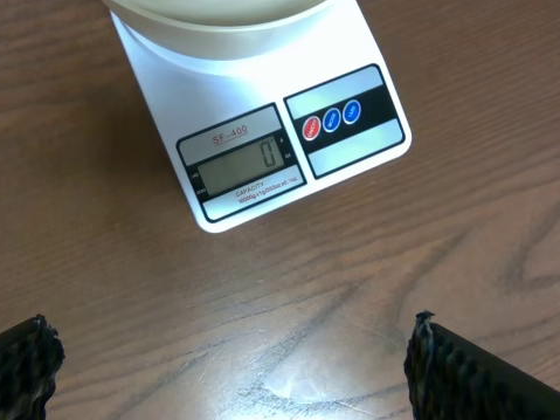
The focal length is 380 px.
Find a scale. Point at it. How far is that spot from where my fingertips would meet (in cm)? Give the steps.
Where the fingertips would meet: at (231, 344), depth ≈ 9.5 cm
Scale: at (281, 121), depth ≈ 23.8 cm
Ahead = object depth − fingertip depth = 23.8 − 9.5 = 14.3 cm
Right of the fingertips ≈ 3.0 cm
Down from the fingertips ≈ -8.9 cm
Total distance = √(ahead² + right² + down²) = √(14.3² + 3.0² + (-8.9)²) = 17.1 cm
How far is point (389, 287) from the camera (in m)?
0.250
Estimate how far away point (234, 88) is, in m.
0.235
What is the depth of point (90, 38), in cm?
25.5
